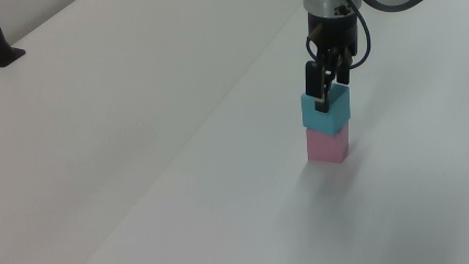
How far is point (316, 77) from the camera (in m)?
1.009
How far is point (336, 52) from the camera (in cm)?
103.3
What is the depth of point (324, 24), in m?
0.985
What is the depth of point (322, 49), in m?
1.005
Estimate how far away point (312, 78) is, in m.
1.007
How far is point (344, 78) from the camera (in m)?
1.120
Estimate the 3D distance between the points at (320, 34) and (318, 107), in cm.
12.9
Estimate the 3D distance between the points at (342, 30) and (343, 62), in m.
0.126
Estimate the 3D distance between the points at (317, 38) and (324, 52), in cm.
2.3
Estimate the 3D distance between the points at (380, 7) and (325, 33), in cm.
14.4
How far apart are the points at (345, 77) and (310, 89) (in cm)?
11.1
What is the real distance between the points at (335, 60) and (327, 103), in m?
0.073
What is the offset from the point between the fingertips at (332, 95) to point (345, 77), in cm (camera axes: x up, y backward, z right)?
3.2, -1.4, 2.3
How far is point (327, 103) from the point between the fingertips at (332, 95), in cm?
4.9
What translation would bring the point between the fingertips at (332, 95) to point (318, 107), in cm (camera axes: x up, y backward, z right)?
-2.1, 4.1, -2.4
